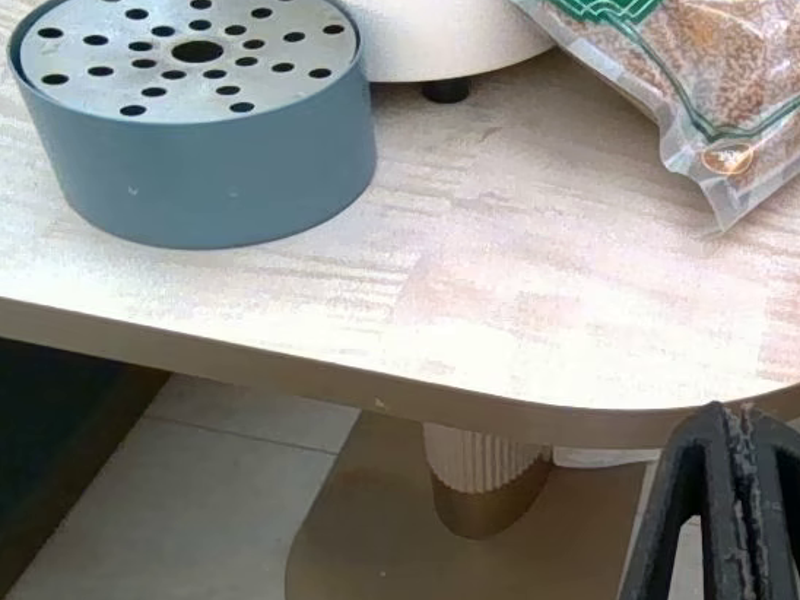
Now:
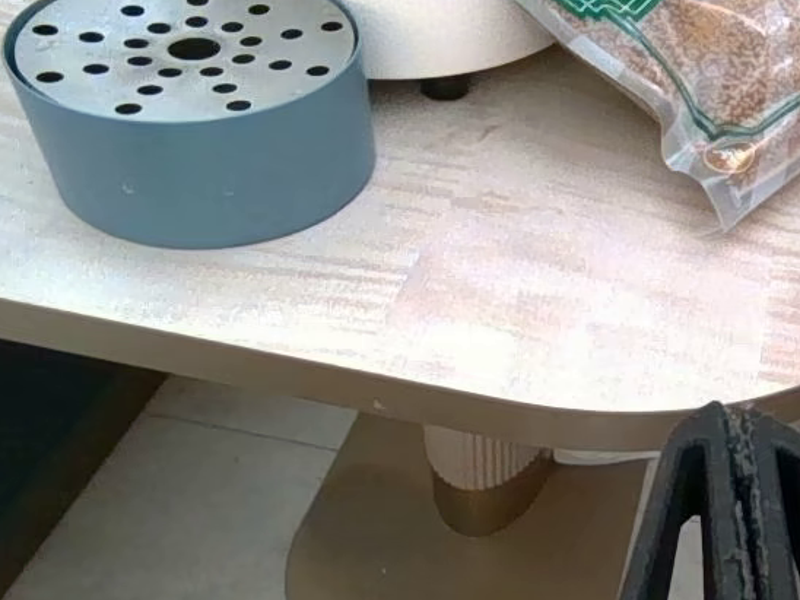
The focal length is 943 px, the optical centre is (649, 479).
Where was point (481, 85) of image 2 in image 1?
[481, 88]
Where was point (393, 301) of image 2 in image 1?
[395, 301]
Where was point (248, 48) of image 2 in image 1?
[251, 51]
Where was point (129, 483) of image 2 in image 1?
[129, 487]
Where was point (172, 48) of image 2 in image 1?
[176, 51]
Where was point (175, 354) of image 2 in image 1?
[179, 353]
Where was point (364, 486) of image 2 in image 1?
[364, 489]
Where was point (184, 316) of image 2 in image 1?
[188, 315]
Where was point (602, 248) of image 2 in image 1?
[601, 249]
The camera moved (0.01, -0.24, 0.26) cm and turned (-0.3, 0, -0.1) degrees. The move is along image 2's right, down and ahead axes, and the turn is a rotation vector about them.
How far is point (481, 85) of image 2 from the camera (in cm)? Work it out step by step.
Same point in image 1: (481, 88)
Lens distortion: small
Without the rotation = (481, 88) rotated by (0.3, 0, 0.1) degrees = (481, 82)
Disparity in y = 82 − 85 = -3 px, too small to triangulate
Depth ≈ 42.9 cm
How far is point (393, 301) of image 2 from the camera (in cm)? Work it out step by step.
Same point in image 1: (395, 301)
Lens distortion: small
Without the rotation = (395, 301) rotated by (0.3, 0, 0.1) degrees = (395, 295)
Disparity in y = 295 − 301 = -6 px, too small to triangulate
Depth ≈ 33.1 cm
